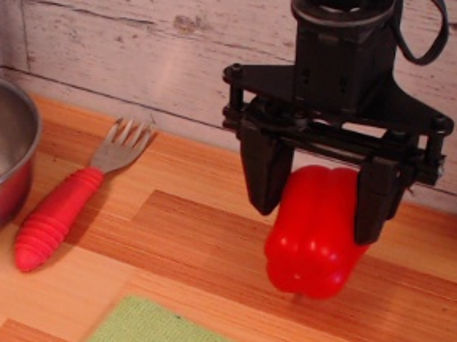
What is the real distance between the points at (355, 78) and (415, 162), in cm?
4.6
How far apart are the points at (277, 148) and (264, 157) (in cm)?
1.0
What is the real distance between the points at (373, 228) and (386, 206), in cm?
1.5
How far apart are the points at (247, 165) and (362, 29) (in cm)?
9.3
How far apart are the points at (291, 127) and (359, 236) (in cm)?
5.8
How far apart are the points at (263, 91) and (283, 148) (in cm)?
4.0
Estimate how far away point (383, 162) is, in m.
0.400
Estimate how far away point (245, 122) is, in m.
0.426
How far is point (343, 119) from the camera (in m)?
0.400
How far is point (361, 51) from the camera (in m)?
0.377
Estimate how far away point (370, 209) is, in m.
0.419
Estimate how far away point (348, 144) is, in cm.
41.5
